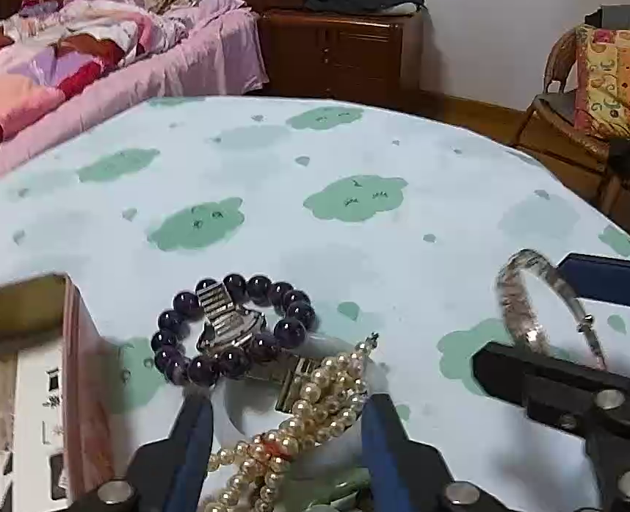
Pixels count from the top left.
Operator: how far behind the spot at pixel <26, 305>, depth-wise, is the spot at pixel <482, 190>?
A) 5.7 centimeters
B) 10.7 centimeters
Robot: B) 10.7 centimeters
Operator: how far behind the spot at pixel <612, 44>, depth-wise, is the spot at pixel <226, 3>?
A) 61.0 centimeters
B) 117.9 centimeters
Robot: A) 61.0 centimeters
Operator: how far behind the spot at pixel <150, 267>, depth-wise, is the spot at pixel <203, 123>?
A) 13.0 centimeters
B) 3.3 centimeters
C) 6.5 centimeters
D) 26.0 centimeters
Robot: A) 13.0 centimeters
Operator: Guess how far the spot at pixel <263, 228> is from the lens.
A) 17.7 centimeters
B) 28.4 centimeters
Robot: B) 28.4 centimeters
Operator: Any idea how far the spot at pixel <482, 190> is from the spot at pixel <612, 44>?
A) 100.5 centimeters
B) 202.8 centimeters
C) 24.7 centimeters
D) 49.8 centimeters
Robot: A) 100.5 centimeters
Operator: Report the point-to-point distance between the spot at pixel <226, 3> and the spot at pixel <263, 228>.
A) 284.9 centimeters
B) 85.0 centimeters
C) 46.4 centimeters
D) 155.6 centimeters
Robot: D) 155.6 centimeters
